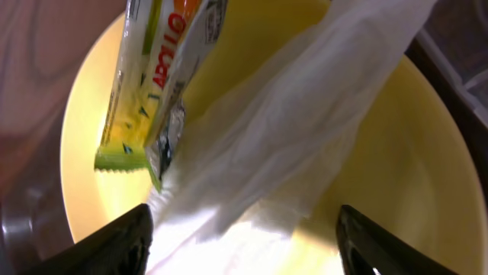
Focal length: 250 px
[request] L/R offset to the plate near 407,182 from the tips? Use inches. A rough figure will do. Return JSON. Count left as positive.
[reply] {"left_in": -2}
